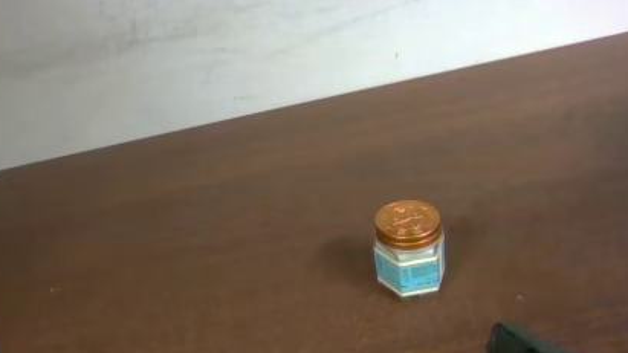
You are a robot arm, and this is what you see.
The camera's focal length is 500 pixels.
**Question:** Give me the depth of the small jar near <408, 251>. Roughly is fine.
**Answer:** 30 cm

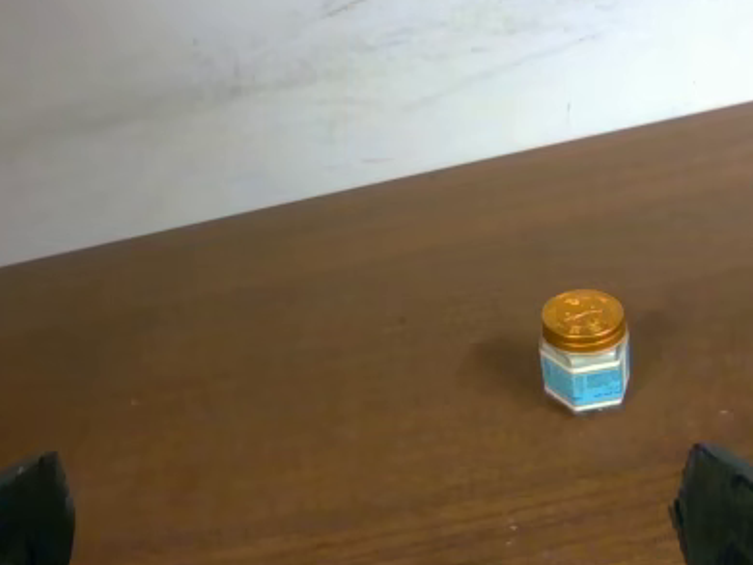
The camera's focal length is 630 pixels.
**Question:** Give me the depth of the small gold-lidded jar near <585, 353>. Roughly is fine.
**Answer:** 30 cm

